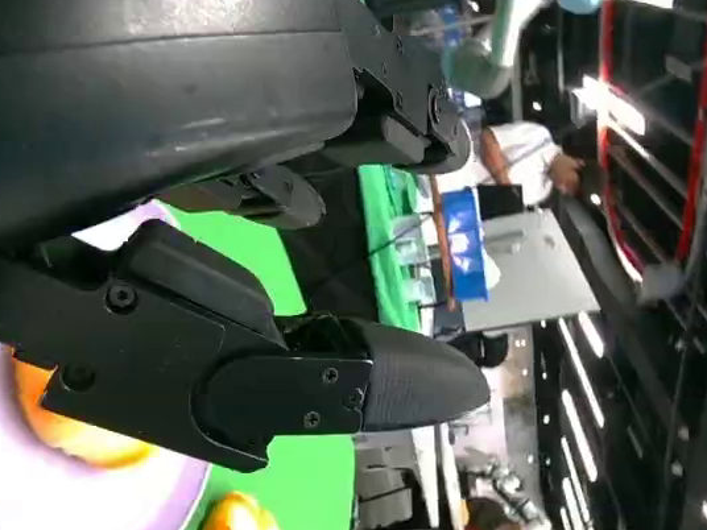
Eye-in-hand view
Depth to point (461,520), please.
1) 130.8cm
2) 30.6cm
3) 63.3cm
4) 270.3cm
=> 4
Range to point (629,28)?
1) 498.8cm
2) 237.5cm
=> 1
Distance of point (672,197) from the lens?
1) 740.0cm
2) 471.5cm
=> 2
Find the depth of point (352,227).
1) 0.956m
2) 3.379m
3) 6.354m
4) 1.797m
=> 1
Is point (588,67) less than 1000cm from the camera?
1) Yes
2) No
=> 1
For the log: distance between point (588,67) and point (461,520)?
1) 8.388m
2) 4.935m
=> 2
